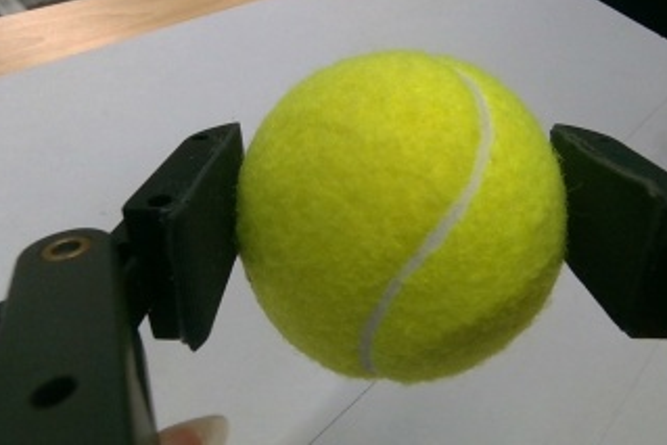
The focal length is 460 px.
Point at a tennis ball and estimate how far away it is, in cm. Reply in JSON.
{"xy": [400, 209], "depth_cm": 7.5}
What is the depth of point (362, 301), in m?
0.079
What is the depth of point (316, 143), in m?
0.080
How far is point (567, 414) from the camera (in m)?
0.222
